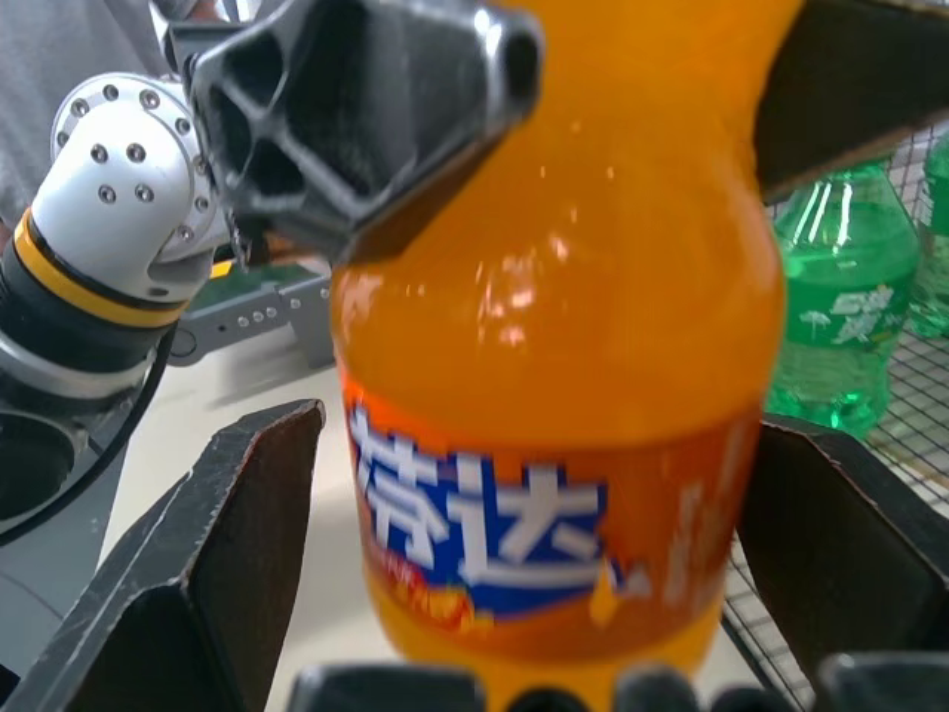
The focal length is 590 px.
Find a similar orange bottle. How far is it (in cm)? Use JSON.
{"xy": [501, 505], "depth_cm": 6.4}
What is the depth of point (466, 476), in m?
0.06
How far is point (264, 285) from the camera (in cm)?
43.4
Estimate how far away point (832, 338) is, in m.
0.23
